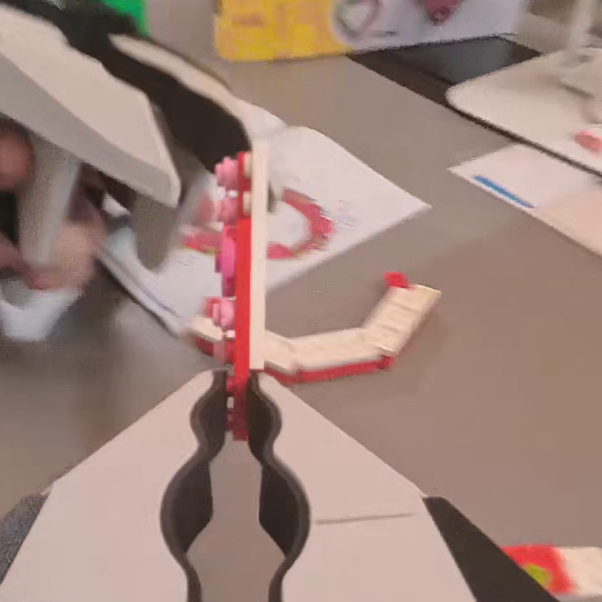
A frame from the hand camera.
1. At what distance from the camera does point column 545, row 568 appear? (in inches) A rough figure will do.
7 inches
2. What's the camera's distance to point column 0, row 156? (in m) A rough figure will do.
0.18 meters
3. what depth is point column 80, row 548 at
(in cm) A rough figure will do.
8 centimeters
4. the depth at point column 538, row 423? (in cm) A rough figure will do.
25 centimeters
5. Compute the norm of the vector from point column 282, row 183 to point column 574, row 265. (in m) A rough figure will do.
0.16 meters
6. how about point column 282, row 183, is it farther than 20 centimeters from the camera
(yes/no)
yes
